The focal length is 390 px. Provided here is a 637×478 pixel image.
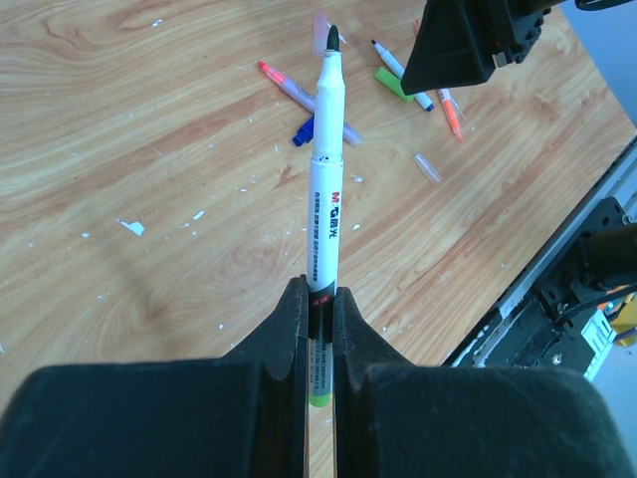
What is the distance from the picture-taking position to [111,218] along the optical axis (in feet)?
0.816

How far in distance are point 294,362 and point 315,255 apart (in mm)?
49

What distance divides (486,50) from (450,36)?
2.7 centimetres

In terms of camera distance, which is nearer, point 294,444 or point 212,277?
point 294,444

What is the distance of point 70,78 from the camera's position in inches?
10.09

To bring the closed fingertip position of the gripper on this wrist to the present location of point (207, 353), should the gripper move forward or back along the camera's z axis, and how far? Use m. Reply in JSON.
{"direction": "forward", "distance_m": 0.106}

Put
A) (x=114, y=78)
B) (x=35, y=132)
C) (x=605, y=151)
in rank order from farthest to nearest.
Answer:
(x=605, y=151), (x=114, y=78), (x=35, y=132)

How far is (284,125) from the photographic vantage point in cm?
31.5

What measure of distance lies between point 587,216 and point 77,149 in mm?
515

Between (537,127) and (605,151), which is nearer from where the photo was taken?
(537,127)

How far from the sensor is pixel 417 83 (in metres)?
0.307

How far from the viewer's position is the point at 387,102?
0.367m

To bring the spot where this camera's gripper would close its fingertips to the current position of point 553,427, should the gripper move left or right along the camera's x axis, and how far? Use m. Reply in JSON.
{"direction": "right", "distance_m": 0.019}

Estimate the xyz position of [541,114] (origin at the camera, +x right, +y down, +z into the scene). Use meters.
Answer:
(0.262, -0.155, 0.465)

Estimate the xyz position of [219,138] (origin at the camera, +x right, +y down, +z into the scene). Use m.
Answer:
(-0.079, -0.078, 0.290)

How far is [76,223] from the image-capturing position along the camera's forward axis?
240mm

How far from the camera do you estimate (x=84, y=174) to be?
24.7 cm

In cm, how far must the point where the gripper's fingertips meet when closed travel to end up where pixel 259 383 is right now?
11.0

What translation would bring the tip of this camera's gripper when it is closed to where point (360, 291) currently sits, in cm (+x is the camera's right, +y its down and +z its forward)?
(3.0, 2.0, 16.2)

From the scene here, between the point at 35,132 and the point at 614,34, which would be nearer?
the point at 35,132

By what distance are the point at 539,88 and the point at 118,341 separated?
1.716 ft

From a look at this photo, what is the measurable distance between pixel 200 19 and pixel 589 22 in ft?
1.854

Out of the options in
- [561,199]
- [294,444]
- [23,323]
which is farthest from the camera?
[561,199]

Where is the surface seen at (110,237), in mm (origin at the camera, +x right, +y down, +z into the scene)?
(-136, -3, 246)

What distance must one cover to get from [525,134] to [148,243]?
412mm

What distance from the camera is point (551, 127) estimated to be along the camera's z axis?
0.466 metres

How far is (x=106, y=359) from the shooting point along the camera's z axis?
23.1 cm
